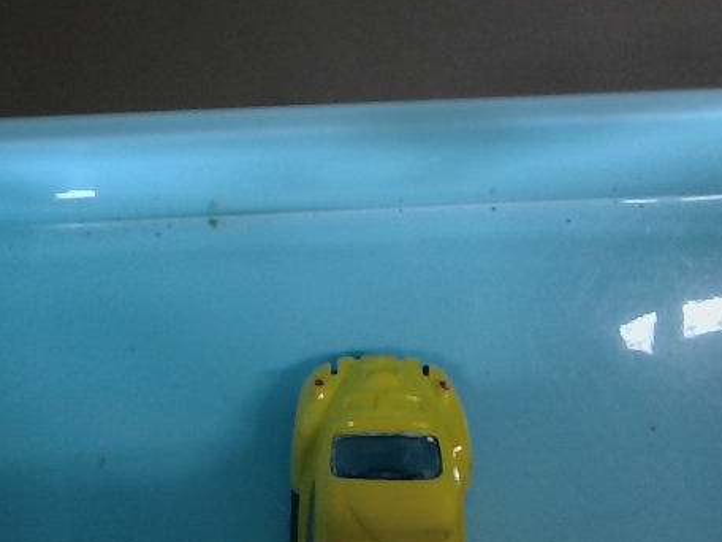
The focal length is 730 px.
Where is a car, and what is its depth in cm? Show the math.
Position in the image: (382, 447)
Edge pixels: (291, 471), (470, 473)
Span in the image = √((470 − 291)² + (473 − 471)²) = 179 px
Real span ≈ 4.5 cm
Distance = focal length × real span / span in the image = 730 × 4.5 / 179 = 18.4 cm
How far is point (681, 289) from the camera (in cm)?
21.5
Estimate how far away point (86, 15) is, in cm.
21.6
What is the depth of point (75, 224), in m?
0.209
